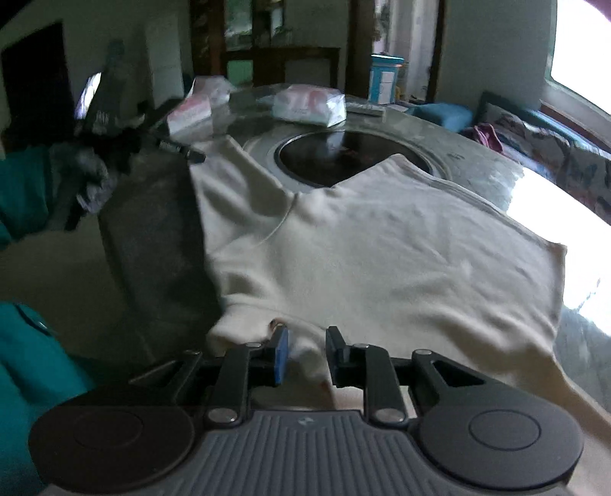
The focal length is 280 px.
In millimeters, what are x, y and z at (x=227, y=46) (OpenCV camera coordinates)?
(-1294, -3620, 3567)

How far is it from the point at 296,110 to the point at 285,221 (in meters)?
0.345

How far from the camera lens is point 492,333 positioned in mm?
182

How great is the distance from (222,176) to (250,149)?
0.119 meters

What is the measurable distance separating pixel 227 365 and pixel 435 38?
92.40 inches

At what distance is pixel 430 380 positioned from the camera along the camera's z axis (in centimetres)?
7.0

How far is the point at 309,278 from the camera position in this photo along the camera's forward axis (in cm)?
21.7

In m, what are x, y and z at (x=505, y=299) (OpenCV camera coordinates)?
(0.179, 0.032, 0.207)

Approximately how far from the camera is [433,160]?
0.420m

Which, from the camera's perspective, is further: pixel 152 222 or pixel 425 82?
pixel 425 82

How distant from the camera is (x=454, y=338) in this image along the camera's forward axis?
18.4cm

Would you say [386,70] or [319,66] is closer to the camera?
[319,66]

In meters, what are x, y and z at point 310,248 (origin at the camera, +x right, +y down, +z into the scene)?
(0.004, -0.012, 0.239)

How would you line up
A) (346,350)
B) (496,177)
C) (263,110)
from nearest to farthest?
1. (346,350)
2. (496,177)
3. (263,110)

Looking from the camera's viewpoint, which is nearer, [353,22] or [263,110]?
[263,110]

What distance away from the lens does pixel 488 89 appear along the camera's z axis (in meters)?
1.371

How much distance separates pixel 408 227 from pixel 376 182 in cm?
9.3

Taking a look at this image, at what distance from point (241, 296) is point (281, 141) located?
0.338 metres

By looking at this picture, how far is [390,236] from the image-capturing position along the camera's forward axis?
26.3cm

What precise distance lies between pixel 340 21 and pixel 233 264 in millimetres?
2676

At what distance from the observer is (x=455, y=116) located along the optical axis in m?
1.224

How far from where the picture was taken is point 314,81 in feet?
7.728

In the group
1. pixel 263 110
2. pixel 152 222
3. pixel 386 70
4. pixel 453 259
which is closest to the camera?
pixel 453 259
